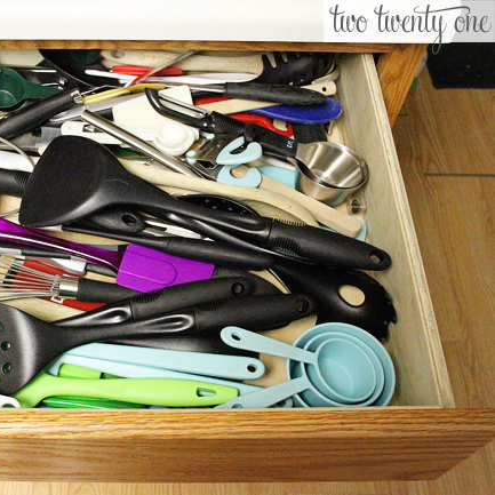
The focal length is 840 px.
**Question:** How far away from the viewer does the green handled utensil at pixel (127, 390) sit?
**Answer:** 0.658 m

